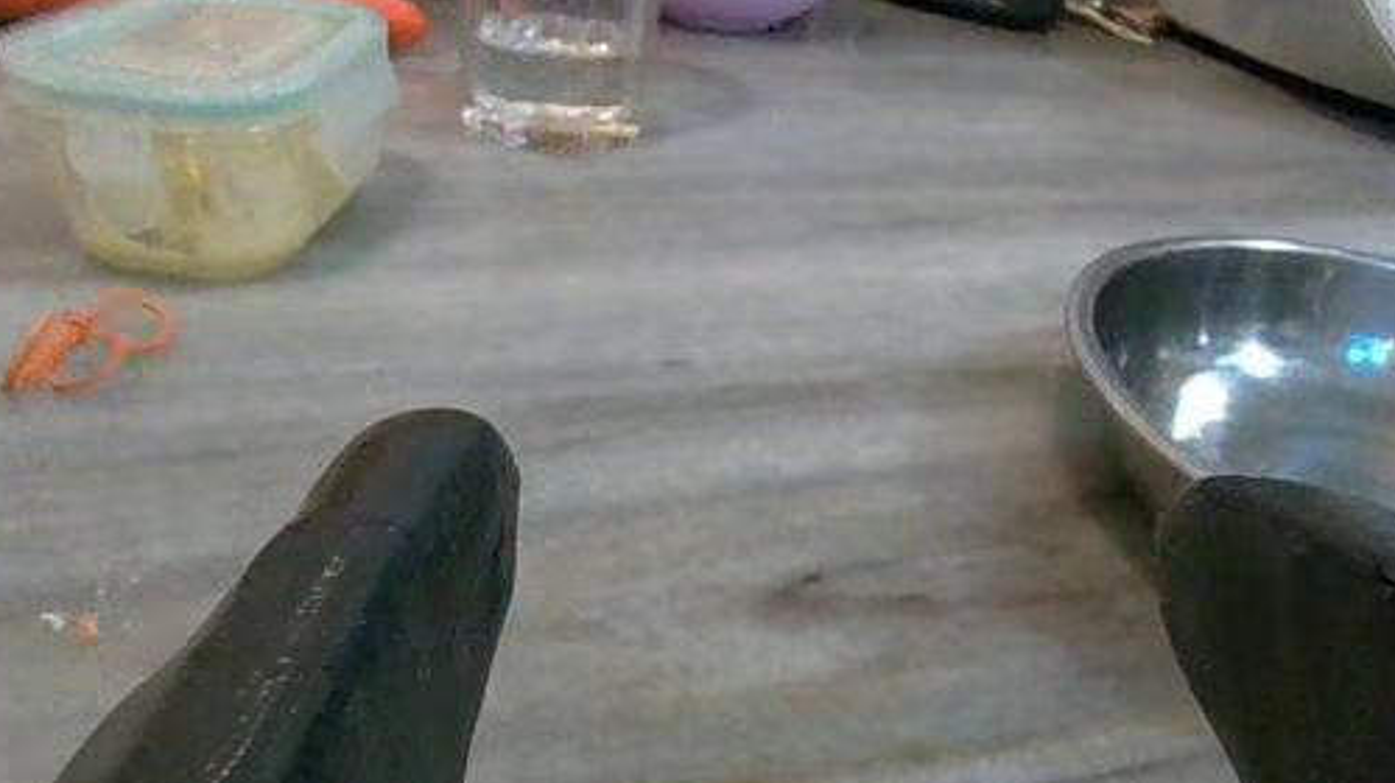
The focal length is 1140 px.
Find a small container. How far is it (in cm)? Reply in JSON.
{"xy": [199, 116], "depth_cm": 22.6}
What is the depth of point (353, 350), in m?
0.235
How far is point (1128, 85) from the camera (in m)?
0.536
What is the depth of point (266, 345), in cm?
23.3
